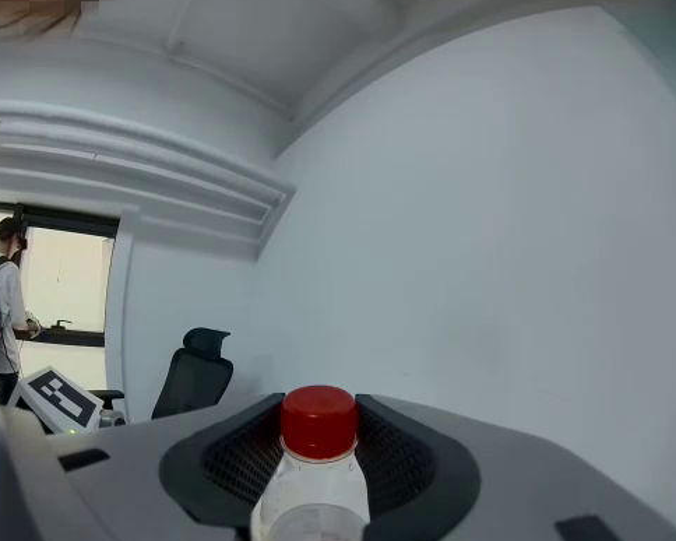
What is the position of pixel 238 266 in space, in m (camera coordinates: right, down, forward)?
(-0.787, -0.041, 1.568)

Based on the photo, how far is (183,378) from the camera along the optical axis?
945mm

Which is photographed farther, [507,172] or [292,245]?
[292,245]

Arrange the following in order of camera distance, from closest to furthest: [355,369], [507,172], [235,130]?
[507,172]
[355,369]
[235,130]

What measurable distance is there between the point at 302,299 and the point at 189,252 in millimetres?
927

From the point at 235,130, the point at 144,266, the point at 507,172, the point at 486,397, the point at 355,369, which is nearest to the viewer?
the point at 486,397

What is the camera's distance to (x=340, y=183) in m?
1.094

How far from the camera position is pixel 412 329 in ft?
2.309

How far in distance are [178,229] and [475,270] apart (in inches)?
67.23

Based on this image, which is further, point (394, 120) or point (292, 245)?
point (292, 245)

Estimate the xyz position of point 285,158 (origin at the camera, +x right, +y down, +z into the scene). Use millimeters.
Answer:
(-417, -922, 1609)

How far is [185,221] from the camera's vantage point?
129.6 cm

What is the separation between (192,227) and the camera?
1333mm

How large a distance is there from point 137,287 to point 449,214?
1.743 metres

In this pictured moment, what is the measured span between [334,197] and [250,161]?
1036mm

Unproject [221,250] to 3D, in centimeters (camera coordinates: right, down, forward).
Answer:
(-88.5, -16.0, 148.0)

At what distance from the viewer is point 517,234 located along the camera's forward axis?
0.525 metres

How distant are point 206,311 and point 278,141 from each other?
5.396 ft

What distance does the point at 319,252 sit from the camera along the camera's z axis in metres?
1.117

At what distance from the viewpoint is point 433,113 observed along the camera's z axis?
76.4 cm

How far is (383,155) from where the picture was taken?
921mm

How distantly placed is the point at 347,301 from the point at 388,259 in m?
0.265

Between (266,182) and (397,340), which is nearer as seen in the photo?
(397,340)
